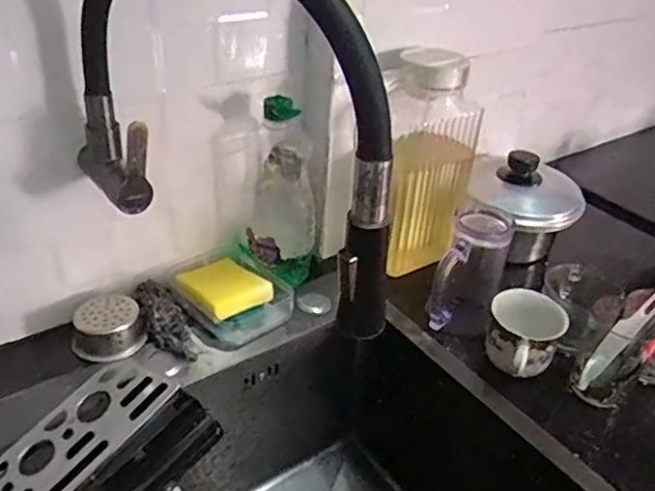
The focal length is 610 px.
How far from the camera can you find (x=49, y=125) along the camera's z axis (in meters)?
0.544

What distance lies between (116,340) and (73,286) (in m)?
0.081

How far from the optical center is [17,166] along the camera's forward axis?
0.550 metres

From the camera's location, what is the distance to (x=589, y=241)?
988 mm

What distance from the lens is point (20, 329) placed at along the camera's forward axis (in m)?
0.628

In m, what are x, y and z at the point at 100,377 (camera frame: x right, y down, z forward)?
(-0.196, 0.114, 0.530)

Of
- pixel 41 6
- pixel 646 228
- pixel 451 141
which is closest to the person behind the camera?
pixel 41 6

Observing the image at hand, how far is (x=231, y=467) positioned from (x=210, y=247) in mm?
251

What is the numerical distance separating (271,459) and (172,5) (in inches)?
19.75

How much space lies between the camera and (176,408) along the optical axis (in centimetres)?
50.0

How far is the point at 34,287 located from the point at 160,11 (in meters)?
0.298

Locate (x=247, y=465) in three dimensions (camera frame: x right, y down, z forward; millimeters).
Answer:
(-91, 252, 701)

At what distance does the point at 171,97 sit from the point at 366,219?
316 millimetres

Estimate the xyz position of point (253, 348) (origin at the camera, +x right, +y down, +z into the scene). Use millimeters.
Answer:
(-78, 108, 646)

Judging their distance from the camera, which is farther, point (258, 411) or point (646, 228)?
point (646, 228)

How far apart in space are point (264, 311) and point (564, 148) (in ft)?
2.363

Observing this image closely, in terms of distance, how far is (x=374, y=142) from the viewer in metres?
0.353

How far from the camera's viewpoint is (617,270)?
1.006 metres

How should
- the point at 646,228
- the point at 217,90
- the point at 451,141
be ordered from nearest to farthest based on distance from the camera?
1. the point at 217,90
2. the point at 451,141
3. the point at 646,228

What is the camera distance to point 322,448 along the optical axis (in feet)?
2.446

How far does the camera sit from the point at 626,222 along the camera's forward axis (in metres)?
0.916

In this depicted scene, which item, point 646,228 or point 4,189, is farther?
point 646,228

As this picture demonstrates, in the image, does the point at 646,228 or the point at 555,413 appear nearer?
the point at 555,413
